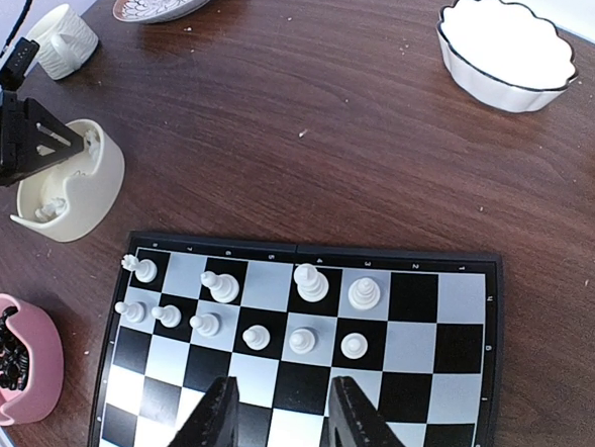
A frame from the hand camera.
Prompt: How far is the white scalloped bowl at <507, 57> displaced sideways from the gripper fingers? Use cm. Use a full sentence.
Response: The lateral offset of the white scalloped bowl at <507, 57> from the gripper fingertips is 22.9 centimetres right.

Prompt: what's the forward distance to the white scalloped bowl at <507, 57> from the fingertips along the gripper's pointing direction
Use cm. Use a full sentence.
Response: The forward offset of the white scalloped bowl at <507, 57> from the gripper's fingertips along the gripper's pointing direction is 24.5 centimetres.

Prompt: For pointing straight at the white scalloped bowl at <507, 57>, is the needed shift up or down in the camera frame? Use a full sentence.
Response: Per the wrist feed, pointing the jaws at the white scalloped bowl at <507, 57> needs a move up.

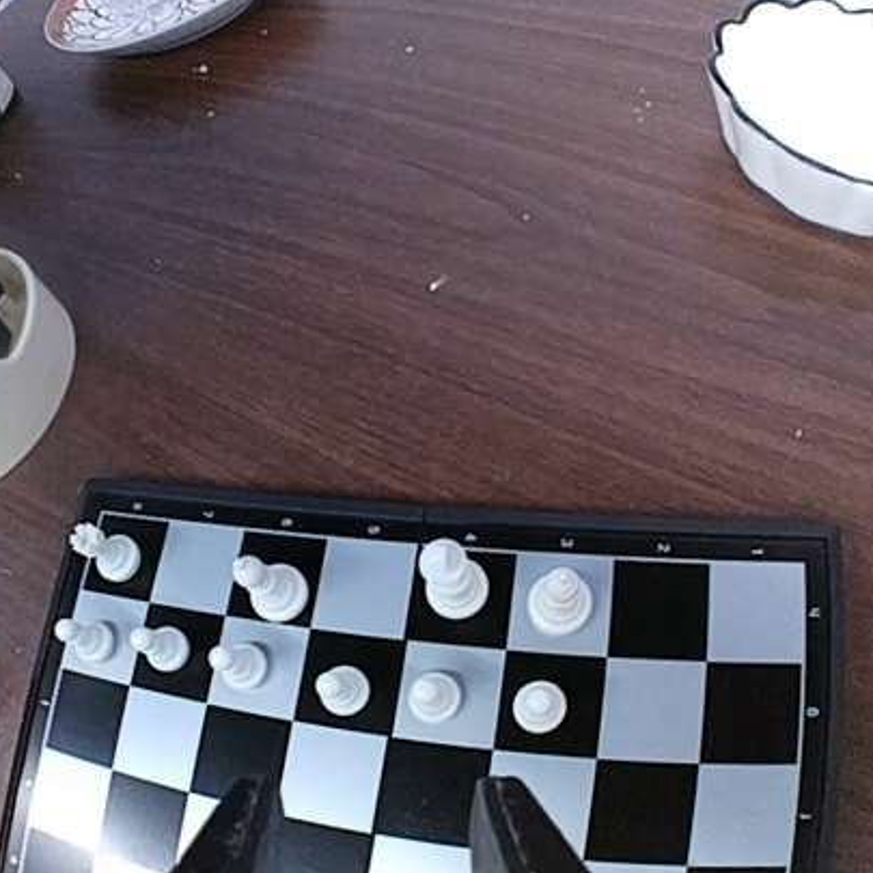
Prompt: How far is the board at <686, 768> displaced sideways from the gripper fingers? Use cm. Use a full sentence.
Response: The lateral offset of the board at <686, 768> from the gripper fingertips is 9.3 centimetres right.

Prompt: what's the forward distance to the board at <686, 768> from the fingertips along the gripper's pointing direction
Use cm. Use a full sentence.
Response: The forward offset of the board at <686, 768> from the gripper's fingertips along the gripper's pointing direction is 6.7 centimetres.

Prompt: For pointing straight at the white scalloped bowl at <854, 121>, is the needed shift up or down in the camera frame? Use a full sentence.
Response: Per the wrist feed, pointing the jaws at the white scalloped bowl at <854, 121> needs a move up.

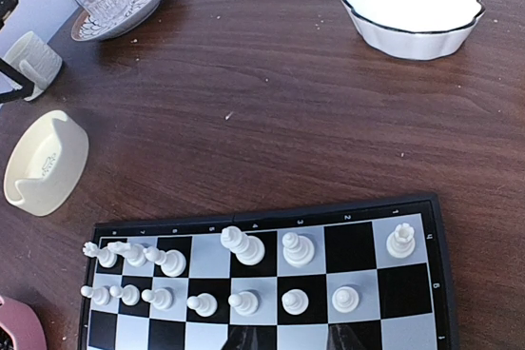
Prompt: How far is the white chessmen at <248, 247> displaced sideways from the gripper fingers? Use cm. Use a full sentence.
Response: The lateral offset of the white chessmen at <248, 247> from the gripper fingertips is 2.6 centimetres left.

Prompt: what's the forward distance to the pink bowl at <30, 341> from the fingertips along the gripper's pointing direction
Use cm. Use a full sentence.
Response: The forward offset of the pink bowl at <30, 341> from the gripper's fingertips along the gripper's pointing direction is 6.0 centimetres.

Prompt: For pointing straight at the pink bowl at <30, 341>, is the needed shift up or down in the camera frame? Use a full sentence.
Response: Per the wrist feed, pointing the jaws at the pink bowl at <30, 341> needs a move down.

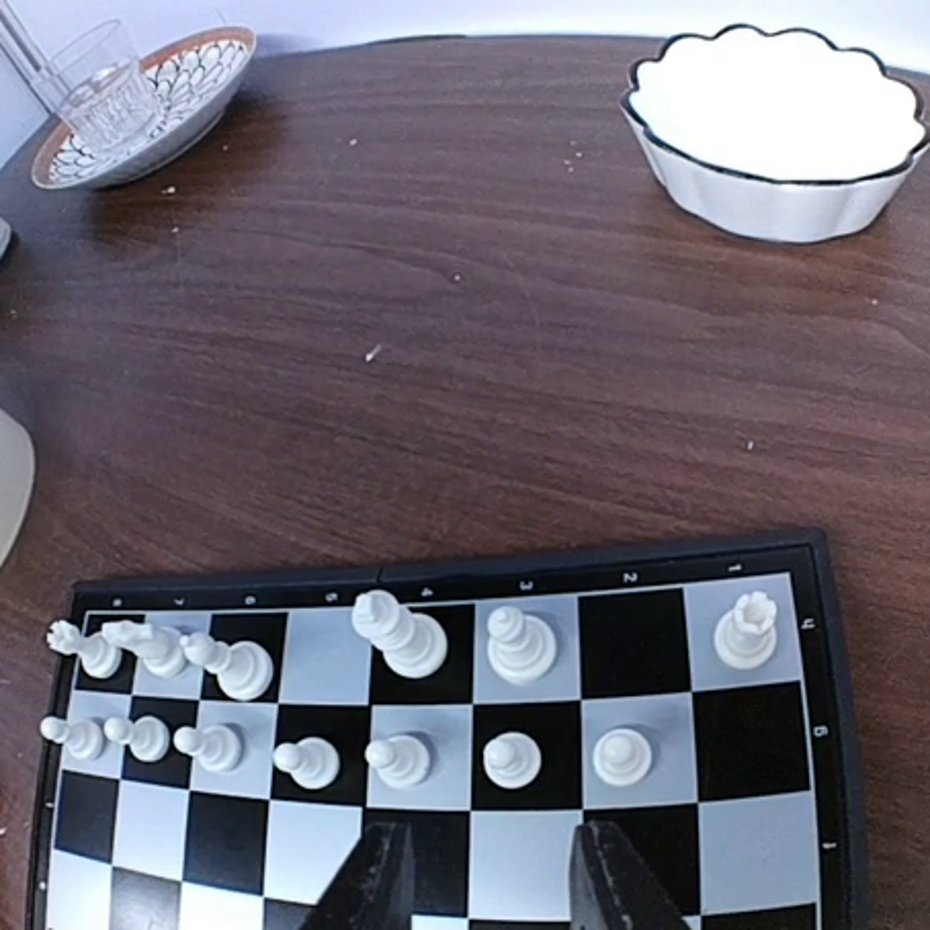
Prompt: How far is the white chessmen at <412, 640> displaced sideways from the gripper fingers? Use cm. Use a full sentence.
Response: The lateral offset of the white chessmen at <412, 640> from the gripper fingertips is 2.1 centimetres left.

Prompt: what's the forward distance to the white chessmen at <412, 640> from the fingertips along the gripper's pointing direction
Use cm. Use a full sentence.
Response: The forward offset of the white chessmen at <412, 640> from the gripper's fingertips along the gripper's pointing direction is 9.9 centimetres.

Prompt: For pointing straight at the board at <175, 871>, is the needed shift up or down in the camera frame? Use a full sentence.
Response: Per the wrist feed, pointing the jaws at the board at <175, 871> needs a move down.

